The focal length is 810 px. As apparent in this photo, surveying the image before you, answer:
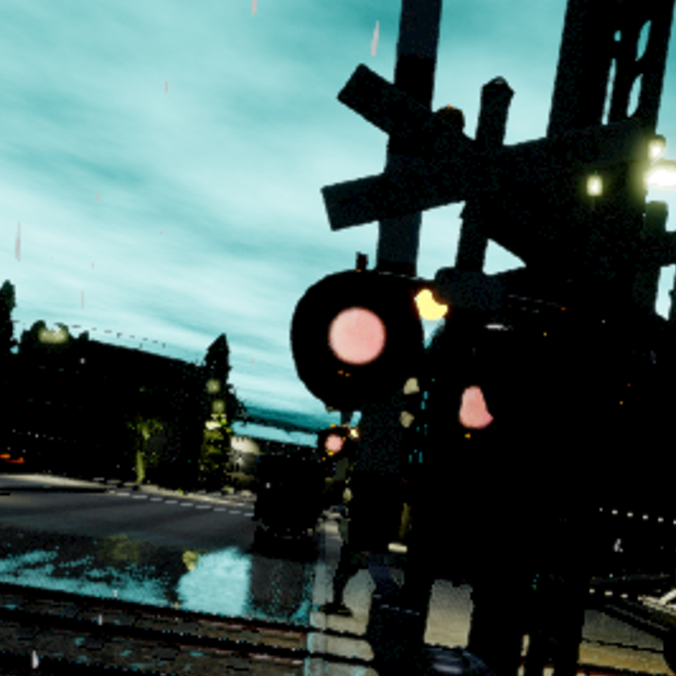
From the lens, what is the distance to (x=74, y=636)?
11.5 m

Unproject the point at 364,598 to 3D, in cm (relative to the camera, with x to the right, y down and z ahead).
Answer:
(70, 650, 1930)

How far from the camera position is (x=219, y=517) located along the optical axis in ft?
158

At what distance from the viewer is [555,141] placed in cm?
497

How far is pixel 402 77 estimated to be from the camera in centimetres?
518

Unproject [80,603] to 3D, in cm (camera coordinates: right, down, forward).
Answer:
(-430, 456, 1356)

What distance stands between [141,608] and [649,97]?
36.8ft

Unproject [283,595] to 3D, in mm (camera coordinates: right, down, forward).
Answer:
(-1293, 6454, 19487)

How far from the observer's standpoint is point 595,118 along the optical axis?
21.8 feet

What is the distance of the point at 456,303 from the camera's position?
478 cm

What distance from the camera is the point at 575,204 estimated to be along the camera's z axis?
6475 millimetres

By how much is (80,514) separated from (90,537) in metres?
8.76

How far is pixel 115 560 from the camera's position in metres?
21.4

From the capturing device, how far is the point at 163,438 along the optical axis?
7710 cm
